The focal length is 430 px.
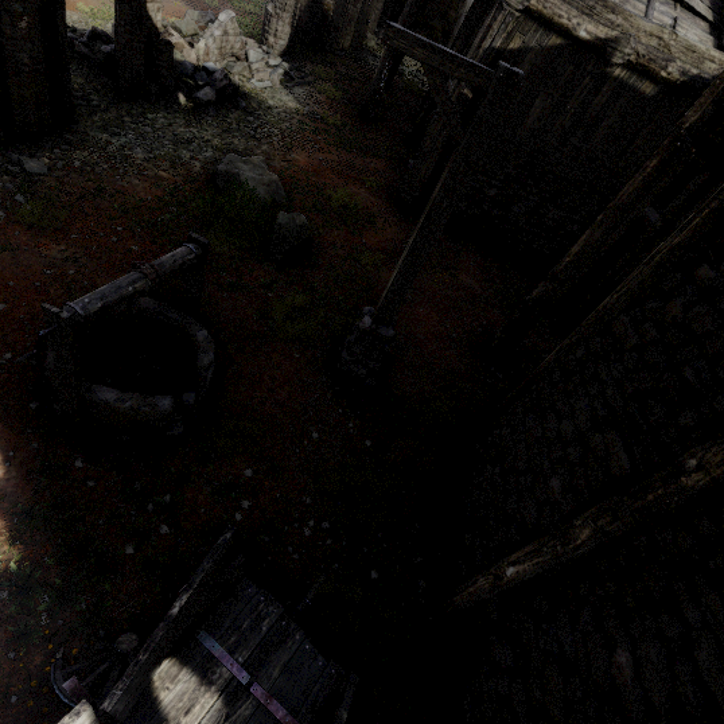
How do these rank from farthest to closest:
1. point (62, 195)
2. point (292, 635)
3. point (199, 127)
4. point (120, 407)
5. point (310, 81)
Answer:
point (310, 81) → point (199, 127) → point (62, 195) → point (120, 407) → point (292, 635)

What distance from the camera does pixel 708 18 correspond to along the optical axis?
982cm

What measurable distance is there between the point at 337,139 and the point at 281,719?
13.8m

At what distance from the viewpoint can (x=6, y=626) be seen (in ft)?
12.7

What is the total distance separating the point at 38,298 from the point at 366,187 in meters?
8.59

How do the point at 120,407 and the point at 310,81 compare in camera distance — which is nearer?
the point at 120,407

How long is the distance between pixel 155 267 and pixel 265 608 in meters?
3.90

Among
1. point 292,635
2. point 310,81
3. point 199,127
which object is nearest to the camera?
point 292,635

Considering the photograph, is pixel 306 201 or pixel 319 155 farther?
pixel 319 155

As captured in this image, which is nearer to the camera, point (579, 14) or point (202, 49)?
point (579, 14)

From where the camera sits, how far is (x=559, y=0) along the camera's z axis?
30.5 ft

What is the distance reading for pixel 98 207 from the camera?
26.0ft

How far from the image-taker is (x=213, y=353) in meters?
6.04

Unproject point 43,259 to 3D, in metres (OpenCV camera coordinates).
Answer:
(-5.11, -1.65, 6.78)

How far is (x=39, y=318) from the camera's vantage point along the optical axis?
240 inches

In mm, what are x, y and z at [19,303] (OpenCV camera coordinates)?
(-4980, -849, 6124)

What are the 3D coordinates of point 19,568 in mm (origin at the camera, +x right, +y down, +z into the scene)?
(-3457, 2080, 4217)

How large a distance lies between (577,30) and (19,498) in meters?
13.0

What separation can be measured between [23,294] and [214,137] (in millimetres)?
6791

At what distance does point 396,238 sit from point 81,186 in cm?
686

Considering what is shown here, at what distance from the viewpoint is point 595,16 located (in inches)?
369

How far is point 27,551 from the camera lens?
14.2 ft

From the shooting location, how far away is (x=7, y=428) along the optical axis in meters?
5.02
